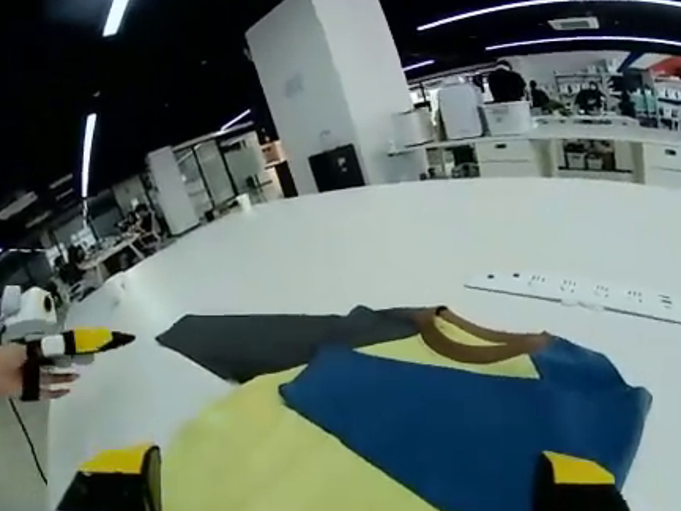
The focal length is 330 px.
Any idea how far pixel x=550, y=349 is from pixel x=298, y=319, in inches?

approx. 12.0 in

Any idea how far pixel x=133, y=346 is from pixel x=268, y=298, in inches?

approx. 11.4 in

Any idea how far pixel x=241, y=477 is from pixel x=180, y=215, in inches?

approx. 226.6 in

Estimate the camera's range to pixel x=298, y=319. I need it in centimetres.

approx. 42.7 cm

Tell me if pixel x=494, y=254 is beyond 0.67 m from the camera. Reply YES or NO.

NO

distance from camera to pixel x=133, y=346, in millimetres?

approx. 520 mm

